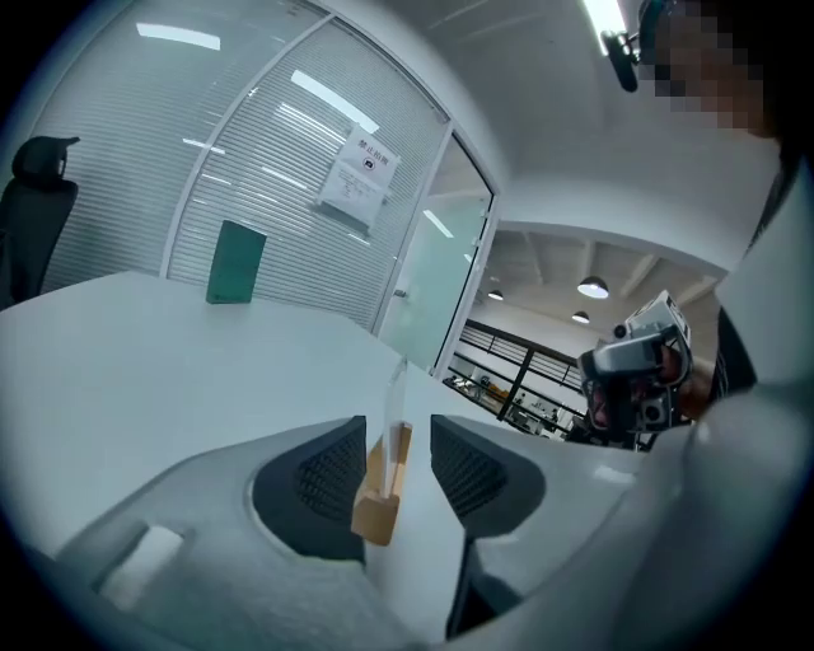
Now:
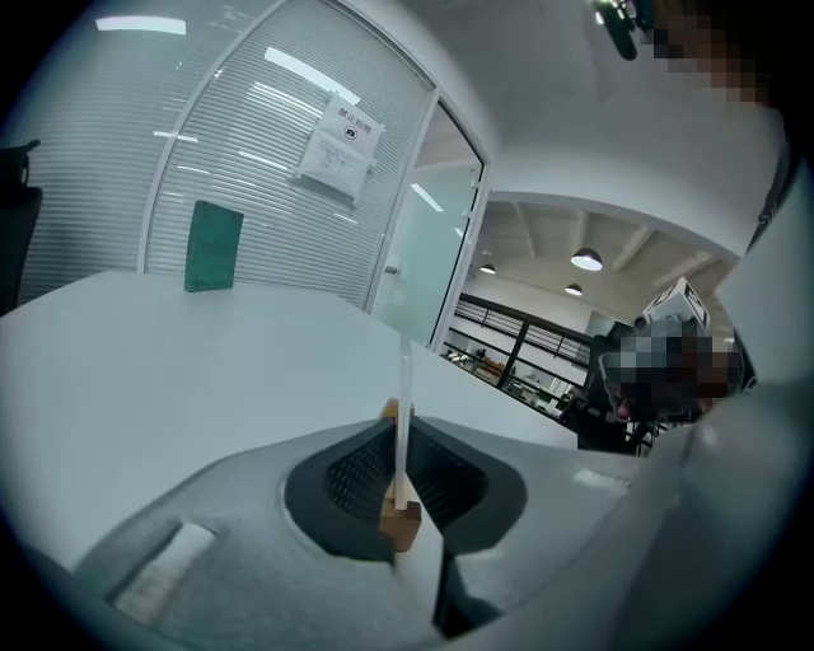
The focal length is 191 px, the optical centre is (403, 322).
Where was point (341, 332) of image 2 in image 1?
[350, 353]
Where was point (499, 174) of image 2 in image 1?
[508, 204]
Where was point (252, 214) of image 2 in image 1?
[272, 229]
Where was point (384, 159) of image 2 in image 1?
[399, 189]
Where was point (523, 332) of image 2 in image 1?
[528, 359]
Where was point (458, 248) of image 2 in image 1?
[466, 274]
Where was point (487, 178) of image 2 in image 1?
[496, 208]
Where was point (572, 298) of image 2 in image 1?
[579, 325]
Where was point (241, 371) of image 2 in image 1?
[260, 383]
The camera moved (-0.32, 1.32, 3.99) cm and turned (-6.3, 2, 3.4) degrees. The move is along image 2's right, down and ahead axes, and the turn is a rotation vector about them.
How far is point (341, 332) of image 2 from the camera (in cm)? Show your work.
Same point in image 1: (350, 353)
Lens distortion: small
With the camera's turn undone = (350, 353) rotated by (6.3, -2, -3.4) degrees = (345, 335)
Disparity in x = 345 - 341 = 4 px, too small to triangulate
Depth ≈ 47.7 cm
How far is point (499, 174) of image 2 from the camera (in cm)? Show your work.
Same point in image 1: (508, 204)
Lens distortion: too large to triangulate
Depth ≈ 166.9 cm
